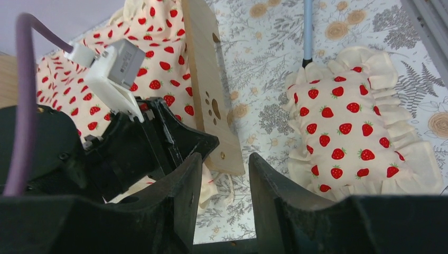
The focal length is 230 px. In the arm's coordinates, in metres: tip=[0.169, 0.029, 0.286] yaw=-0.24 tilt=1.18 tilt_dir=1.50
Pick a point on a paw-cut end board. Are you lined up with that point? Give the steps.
Paw-cut end board: pixel (224, 161)
Going straight down, the gripper lands at: (290, 180)
Error right in the picture ≈ -0.085 m
Error up in the picture ≈ 0.027 m
Picture right, in the arm's axes = (cos(yaw), sin(yaw)) = (cos(-0.24), sin(-0.24)) = (0.971, -0.238)
Picture up, in the arm's axes = (-sin(yaw), cos(yaw)) = (0.238, 0.971)
Move = error right * picture right + error up * picture up = -0.085 * (0.971, -0.238) + 0.027 * (0.238, 0.971) = (-0.076, 0.046) m
New position = tip + move = (0.169, 0.029) + (-0.076, 0.046) = (0.093, 0.075) m
Distance to move = sqrt((-0.076)^2 + 0.046^2) = 0.089 m
Lined up (within 0.02 m)? 0.089 >= 0.02, so no
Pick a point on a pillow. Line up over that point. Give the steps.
Pillow: pixel (347, 161)
Going straight down, the gripper lands at: (290, 180)
Error right in the picture ≈ 0.090 m
Error up in the picture ≈ 0.021 m
Picture right, in the arm's axes = (cos(yaw), sin(yaw)) = (cos(-0.24), sin(-0.24)) = (0.971, -0.238)
Picture up, in the arm's axes = (-sin(yaw), cos(yaw)) = (0.238, 0.971)
Move = error right * picture right + error up * picture up = 0.090 * (0.971, -0.238) + 0.021 * (0.238, 0.971) = (0.092, -0.001) m
New position = tip + move = (0.169, 0.029) + (0.092, -0.001) = (0.261, 0.028) m
Distance to move = sqrt(0.092^2 + (-0.001)^2) = 0.092 m
Lined up before the move (within 0.02 m)? 0.092 >= 0.02, so no
